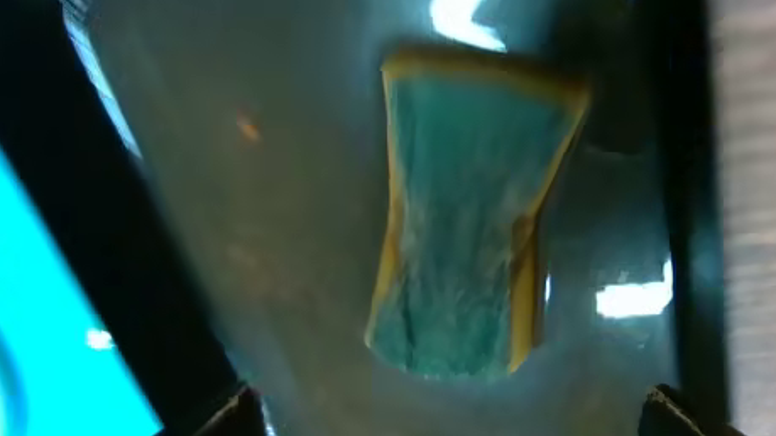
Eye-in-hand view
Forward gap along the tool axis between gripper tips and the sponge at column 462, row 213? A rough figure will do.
3 inches
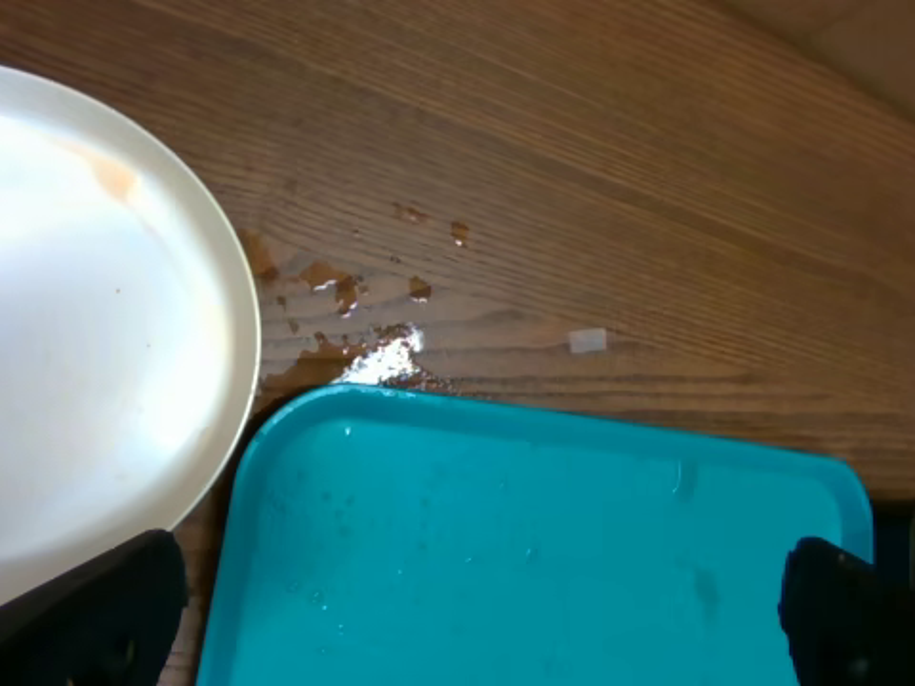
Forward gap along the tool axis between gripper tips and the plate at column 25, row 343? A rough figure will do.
5 inches
